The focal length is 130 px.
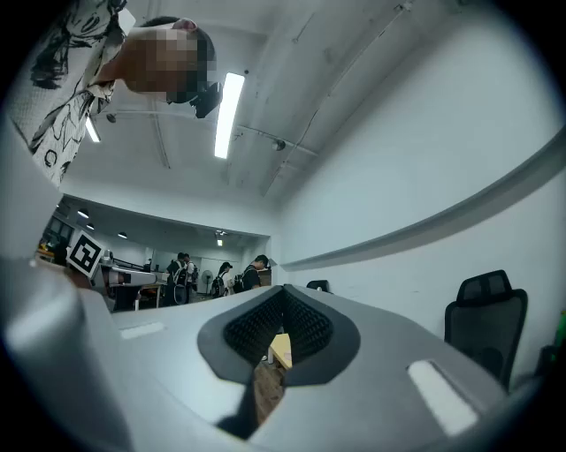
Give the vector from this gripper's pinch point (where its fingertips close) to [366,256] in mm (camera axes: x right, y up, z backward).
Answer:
(849, -285, -1091)

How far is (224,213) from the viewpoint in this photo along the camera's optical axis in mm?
2730

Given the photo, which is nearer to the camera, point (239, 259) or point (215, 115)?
point (215, 115)

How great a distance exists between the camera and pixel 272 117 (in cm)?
167.2

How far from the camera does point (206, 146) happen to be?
2.148 metres

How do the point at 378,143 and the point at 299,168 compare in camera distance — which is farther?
the point at 299,168

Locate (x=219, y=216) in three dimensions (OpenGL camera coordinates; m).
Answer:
(-1.326, 0.131, -2.661)

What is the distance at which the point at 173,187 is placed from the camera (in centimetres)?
239.4

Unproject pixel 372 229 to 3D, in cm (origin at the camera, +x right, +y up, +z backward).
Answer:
(79.4, -5.5, -105.2)

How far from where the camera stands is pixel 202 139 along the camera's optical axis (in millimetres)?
1993

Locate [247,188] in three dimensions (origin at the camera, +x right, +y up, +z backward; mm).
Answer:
(-874, 848, -3170)

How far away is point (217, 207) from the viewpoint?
2.700 metres

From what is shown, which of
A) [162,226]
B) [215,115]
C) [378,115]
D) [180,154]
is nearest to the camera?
[378,115]

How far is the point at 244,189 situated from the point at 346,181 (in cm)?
240.5

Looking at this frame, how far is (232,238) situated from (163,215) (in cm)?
337.7

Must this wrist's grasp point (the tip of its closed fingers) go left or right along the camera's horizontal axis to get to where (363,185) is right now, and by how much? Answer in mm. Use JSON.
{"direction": "right", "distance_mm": 819}

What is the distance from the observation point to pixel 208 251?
5.110 meters

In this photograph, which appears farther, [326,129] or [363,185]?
[326,129]

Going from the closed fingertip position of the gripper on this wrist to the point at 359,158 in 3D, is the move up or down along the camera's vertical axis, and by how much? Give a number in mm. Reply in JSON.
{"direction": "up", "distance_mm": 763}

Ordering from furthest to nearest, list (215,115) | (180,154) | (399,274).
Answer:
(180,154) → (215,115) → (399,274)

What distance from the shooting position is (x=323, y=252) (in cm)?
161.1

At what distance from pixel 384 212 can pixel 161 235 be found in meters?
7.119

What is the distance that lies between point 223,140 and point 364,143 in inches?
68.65

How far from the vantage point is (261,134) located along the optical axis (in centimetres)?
166.1

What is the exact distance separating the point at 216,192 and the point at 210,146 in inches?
39.34

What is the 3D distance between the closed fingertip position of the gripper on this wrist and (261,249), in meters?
4.555

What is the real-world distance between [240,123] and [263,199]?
1.840 metres
